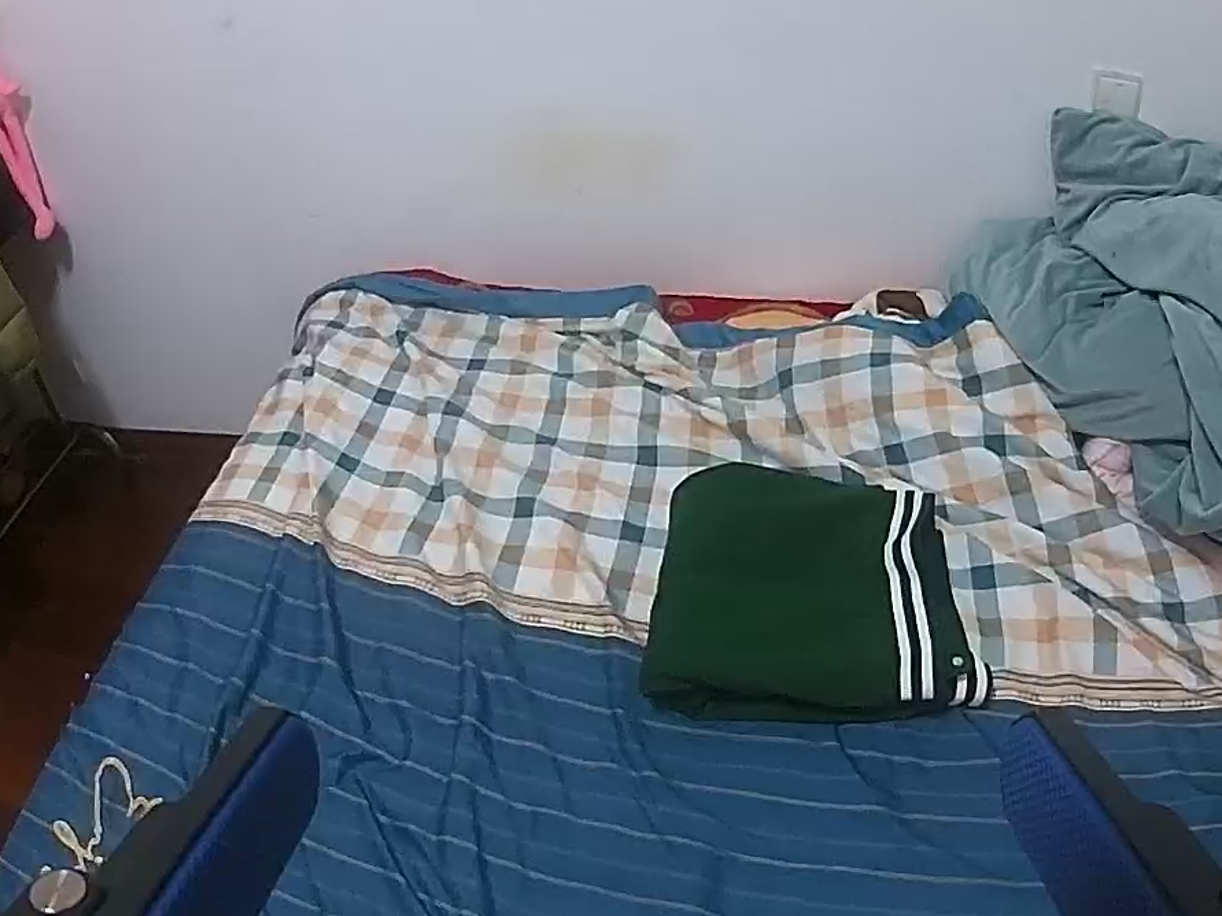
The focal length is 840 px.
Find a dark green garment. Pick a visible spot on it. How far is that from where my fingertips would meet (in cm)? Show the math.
Where the fingertips would meet: pixel (651, 684), depth ≈ 13.1 cm
Dark green garment: pixel (808, 597), depth ≈ 80.6 cm
Forward = object depth - fingertip depth = 80.6 - 13.1 = 67.5 cm
Right of the fingertips ≈ 15.2 cm
Down from the fingertips ≈ 9.4 cm
Distance = sqrt(forward^2 + right^2 + down^2) = sqrt(67.5^2 + 15.2^2 + 9.4^2) = 69.8 cm
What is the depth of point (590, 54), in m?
1.091
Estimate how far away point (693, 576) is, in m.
0.837
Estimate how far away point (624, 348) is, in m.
1.185
